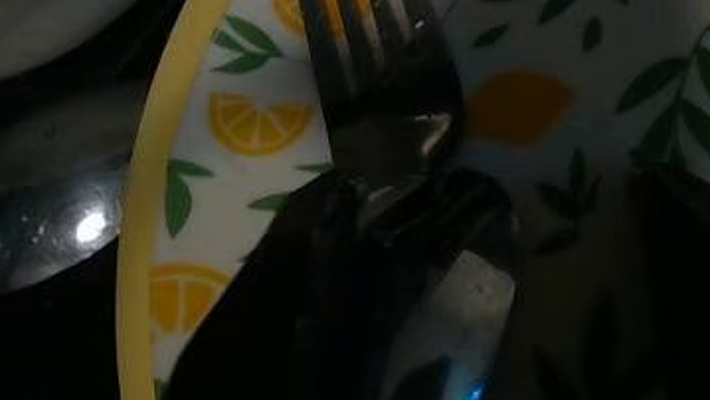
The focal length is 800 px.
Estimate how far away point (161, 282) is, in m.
0.127
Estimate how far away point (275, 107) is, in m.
0.133
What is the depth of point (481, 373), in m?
0.092
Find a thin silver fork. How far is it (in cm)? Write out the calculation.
Pixel: (394, 109)
Endpoints: (310, 46), (435, 19)
Size in the image = √((435 − 310)² + (46 − 19)²) = 128 px
Physical size ≈ 2.0 cm
Depth = focal length × physical size ÷ size in the image = 800 × 2.0 ÷ 128 = 12.5 cm
